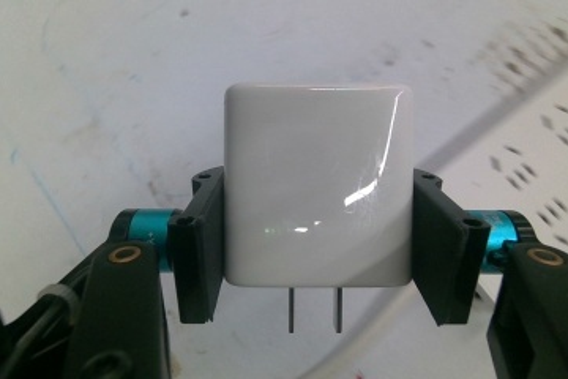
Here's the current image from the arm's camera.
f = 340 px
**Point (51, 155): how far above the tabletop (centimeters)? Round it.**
0 centimeters

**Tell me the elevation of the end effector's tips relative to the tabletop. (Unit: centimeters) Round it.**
10 centimeters

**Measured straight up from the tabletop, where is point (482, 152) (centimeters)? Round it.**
3 centimeters

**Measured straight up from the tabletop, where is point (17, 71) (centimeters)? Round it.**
0 centimeters

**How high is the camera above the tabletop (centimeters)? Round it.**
21 centimeters

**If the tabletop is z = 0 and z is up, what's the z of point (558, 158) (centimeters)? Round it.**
3 centimeters

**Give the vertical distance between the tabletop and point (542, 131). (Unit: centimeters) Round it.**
3 centimeters

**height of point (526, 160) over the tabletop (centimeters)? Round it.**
3 centimeters

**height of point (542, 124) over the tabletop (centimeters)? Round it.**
3 centimeters

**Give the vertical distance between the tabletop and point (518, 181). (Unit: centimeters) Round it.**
3 centimeters

